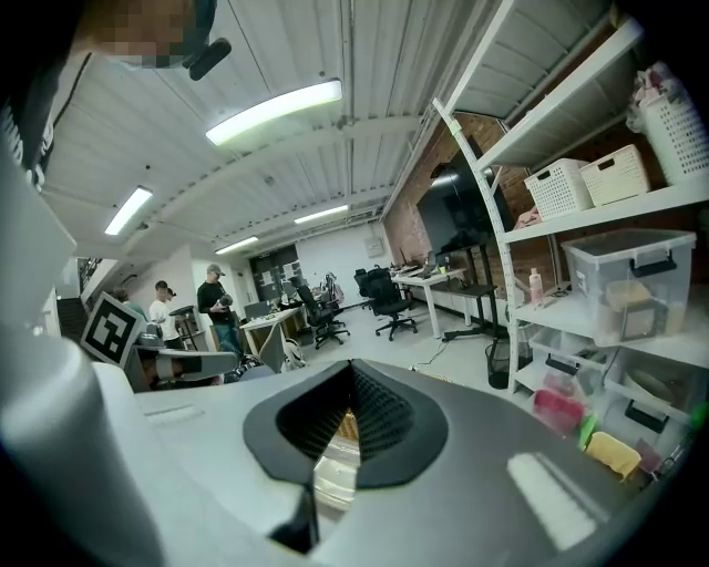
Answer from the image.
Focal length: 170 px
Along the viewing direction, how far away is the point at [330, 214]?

4174 mm

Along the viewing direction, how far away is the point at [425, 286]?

1803 mm

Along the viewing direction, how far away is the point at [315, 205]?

3503 mm

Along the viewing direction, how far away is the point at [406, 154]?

2407 mm

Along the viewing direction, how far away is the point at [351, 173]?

2729 mm

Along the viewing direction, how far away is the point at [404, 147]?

2226 mm

